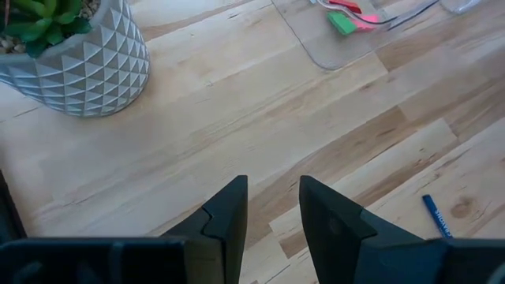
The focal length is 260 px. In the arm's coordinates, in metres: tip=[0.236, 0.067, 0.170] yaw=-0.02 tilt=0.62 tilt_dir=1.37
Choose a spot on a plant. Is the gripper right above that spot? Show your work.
Plant: at (41, 22)
Where the gripper would land: (243, 204)
Gap right in the image ≈ -0.148 m
Gap up in the image ≈ 0.114 m
Image right, in the arm's axes = (cos(yaw), sin(yaw)) = (cos(-0.02), sin(-0.02)) = (1.000, -0.020)
Image up, in the arm's axes = (-sin(yaw), cos(yaw)) = (0.020, 1.000)
Move = gap right × image right + gap up × image up = -0.148 × (1.000, -0.020) + 0.114 × (0.020, 1.000) = (-0.146, 0.117) m
Target = tip + move = (0.236, 0.067) + (-0.146, 0.117) = (0.090, 0.184) m
Distance to move = √((-0.146)² + 0.117²) = 0.187 m
Lined up (within 0.02 m)? 0.187 ≥ 0.02, so no
